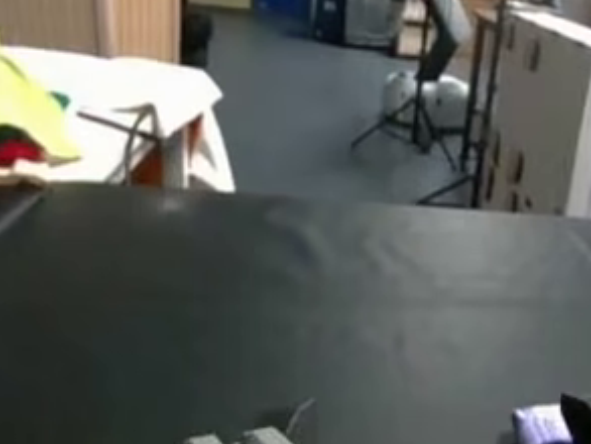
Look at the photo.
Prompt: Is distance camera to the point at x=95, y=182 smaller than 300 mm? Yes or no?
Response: no

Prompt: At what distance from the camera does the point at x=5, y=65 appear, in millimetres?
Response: 805 mm

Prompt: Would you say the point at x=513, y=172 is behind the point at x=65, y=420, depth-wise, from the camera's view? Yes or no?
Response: yes

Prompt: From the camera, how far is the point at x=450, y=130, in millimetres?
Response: 3676 mm

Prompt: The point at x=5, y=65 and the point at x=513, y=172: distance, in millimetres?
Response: 1348 mm

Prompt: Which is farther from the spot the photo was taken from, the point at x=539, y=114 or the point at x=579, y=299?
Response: the point at x=539, y=114

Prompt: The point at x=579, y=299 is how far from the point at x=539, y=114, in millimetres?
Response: 1200 mm

